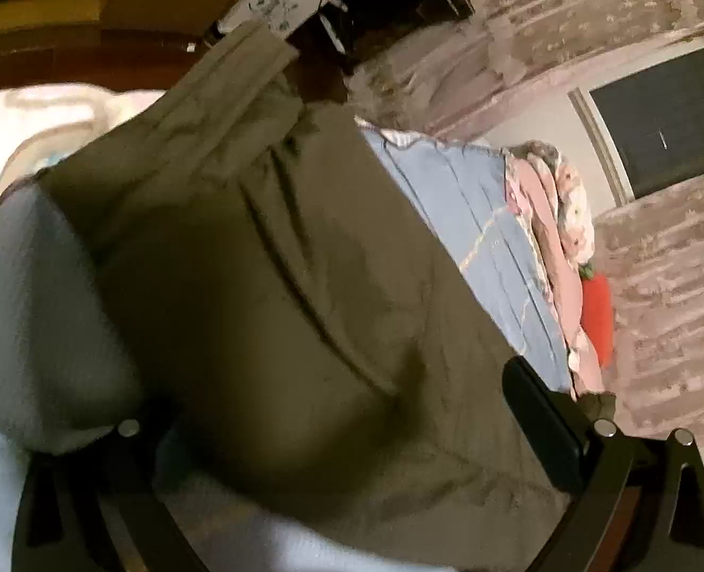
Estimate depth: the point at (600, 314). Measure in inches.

43.9 in

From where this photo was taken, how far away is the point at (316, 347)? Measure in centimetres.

13.3 cm

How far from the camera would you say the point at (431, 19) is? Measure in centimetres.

105.5 cm

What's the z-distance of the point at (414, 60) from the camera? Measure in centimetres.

124.0 cm

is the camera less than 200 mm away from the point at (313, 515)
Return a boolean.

true

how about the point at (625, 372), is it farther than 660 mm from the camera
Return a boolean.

true

